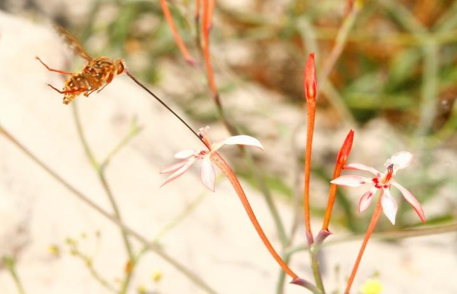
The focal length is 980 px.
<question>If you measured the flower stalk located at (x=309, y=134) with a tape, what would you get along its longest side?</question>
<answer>4.7 centimeters</answer>
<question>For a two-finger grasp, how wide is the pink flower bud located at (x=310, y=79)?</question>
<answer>0.3 centimeters</answer>
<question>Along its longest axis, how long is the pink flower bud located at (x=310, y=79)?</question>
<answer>1.1 centimeters</answer>
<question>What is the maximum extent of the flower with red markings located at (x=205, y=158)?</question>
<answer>2.5 centimeters</answer>
